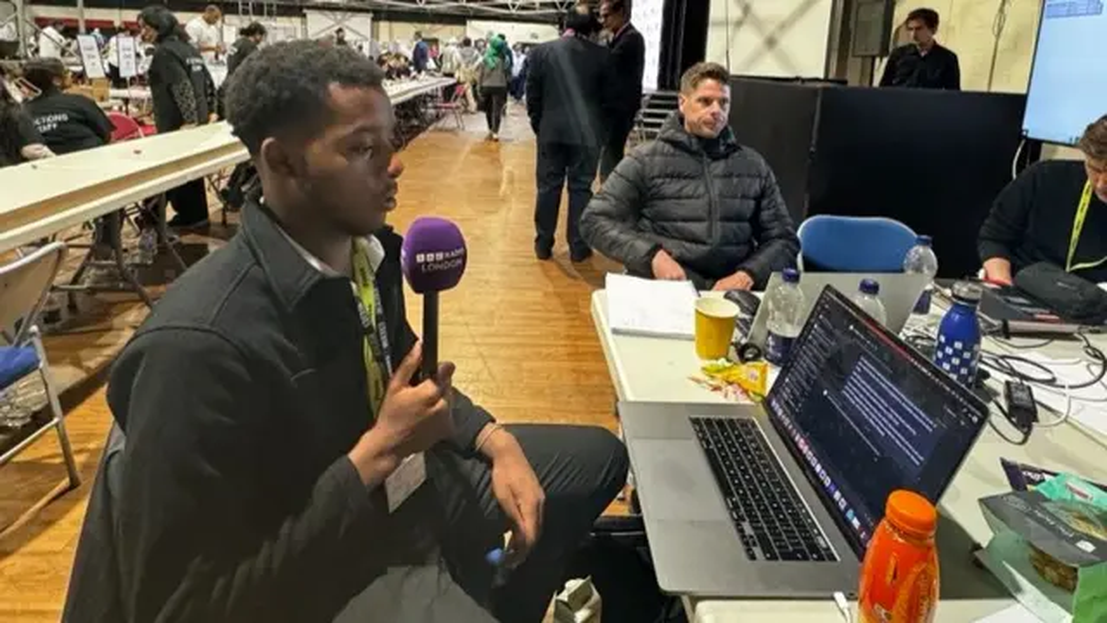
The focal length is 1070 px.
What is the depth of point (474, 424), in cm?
163.1
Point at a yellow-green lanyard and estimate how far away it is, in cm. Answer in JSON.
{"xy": [371, 326], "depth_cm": 139.2}
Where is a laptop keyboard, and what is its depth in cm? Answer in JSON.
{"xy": [760, 494], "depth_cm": 131.4}
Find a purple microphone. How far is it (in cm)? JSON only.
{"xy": [431, 274], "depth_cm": 136.2}
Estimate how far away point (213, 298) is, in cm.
118.2
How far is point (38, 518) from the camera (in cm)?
230.8
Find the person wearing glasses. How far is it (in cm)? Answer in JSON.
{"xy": [1052, 215], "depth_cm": 249.8}
